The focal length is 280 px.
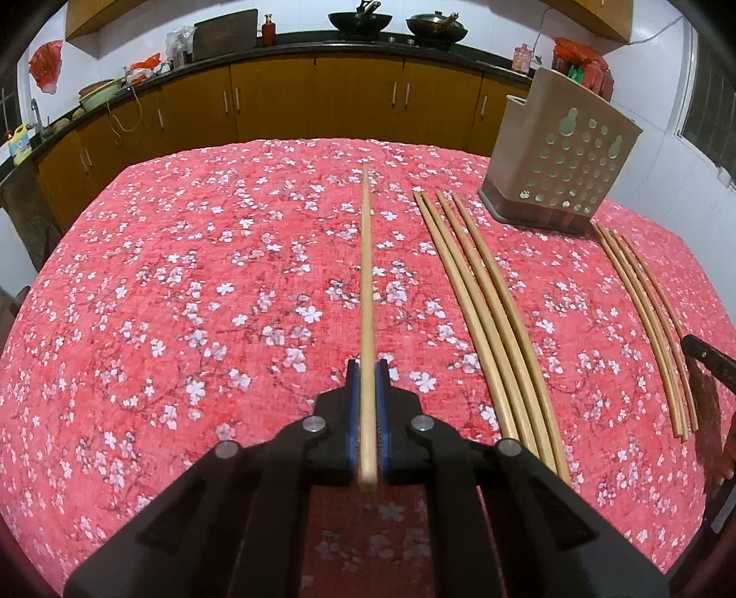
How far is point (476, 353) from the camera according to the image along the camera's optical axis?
140 mm

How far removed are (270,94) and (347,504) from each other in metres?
1.36

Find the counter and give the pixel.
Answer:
(184, 275)

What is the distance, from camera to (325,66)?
874 millimetres

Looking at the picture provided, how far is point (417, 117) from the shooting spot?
1.09 meters

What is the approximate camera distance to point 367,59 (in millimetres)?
859

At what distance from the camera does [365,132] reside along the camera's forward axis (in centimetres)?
114.6

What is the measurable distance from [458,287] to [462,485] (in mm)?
126

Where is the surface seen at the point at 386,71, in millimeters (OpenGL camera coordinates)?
(84, 969, -911)

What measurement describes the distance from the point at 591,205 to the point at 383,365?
0.872 feet

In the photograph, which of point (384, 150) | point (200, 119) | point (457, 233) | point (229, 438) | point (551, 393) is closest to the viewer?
point (229, 438)

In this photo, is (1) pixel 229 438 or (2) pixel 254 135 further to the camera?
(2) pixel 254 135

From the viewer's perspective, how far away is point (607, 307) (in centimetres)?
17.0

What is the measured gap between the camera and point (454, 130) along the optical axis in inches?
45.21

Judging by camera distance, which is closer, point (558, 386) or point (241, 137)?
point (558, 386)

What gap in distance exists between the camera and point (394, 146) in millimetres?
299

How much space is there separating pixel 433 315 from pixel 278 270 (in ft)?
0.31

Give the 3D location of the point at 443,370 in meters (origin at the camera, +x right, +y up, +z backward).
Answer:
(0.038, -0.035, -0.134)
